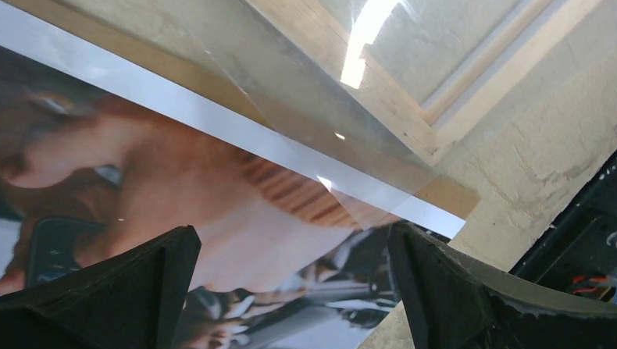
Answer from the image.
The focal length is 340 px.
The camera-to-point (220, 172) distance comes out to 174 mm.
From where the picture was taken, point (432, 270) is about 108 mm away.
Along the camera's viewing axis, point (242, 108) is 162 mm out.
